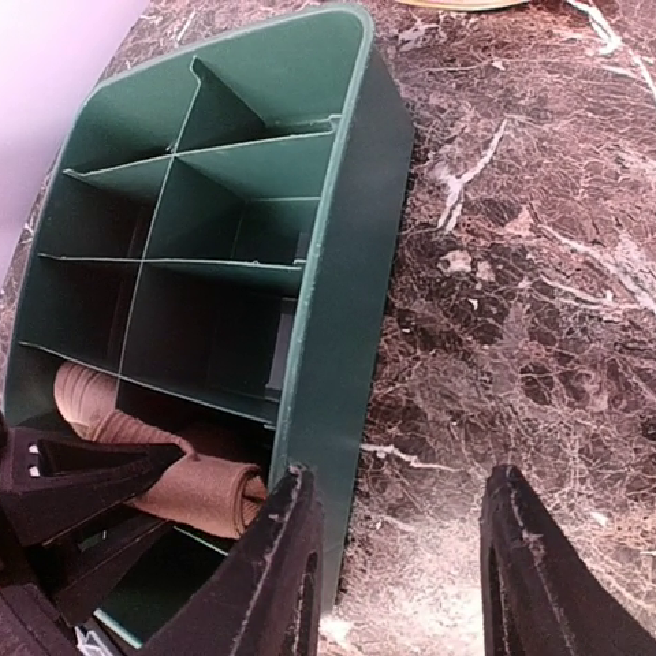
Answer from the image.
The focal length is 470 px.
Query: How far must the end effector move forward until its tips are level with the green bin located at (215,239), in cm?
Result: 18.6
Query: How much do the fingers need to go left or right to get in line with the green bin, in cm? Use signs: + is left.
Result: +10.9
